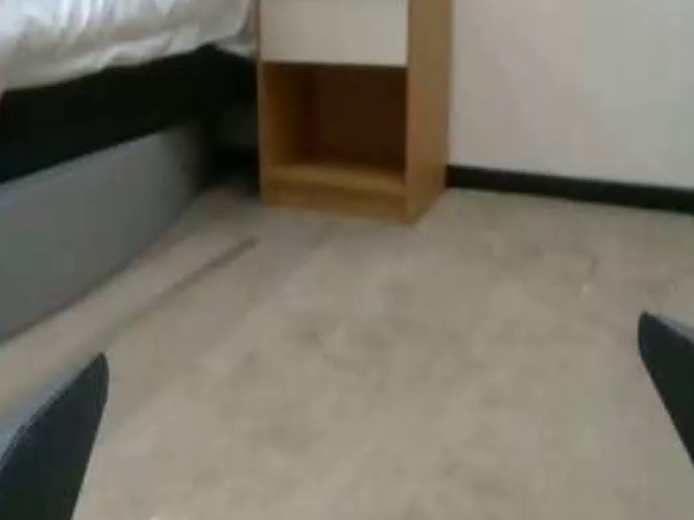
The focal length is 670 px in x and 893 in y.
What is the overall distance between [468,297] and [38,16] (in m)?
0.796

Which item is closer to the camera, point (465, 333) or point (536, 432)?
point (536, 432)

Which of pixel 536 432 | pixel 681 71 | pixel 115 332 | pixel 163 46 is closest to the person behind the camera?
pixel 536 432

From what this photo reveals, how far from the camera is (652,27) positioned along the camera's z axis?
1569 mm

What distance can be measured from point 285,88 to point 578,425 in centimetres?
108.7

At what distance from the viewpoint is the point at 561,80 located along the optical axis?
5.476ft

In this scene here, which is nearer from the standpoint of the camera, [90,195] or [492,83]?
[90,195]

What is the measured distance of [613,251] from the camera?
4.646 feet

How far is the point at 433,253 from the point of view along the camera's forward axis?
1.407 meters

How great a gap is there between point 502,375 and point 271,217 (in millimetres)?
774

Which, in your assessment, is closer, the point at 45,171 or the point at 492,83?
the point at 45,171

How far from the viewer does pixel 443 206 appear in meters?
1.686

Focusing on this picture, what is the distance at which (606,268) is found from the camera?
132.8 cm

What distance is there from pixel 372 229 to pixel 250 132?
62.4cm

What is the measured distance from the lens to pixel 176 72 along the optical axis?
1.430 meters

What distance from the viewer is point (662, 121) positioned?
62.99 inches

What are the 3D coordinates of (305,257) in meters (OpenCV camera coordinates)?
(-0.088, -0.003, 1.379)

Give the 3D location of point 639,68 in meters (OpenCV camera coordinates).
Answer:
(0.683, -0.338, 1.597)

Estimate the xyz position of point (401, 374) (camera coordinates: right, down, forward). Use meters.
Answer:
(0.079, 0.126, 0.981)

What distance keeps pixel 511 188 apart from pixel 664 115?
378mm

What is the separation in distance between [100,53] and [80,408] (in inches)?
45.68

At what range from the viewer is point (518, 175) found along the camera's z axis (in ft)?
5.769

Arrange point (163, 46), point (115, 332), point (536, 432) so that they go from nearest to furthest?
point (536, 432) < point (115, 332) < point (163, 46)
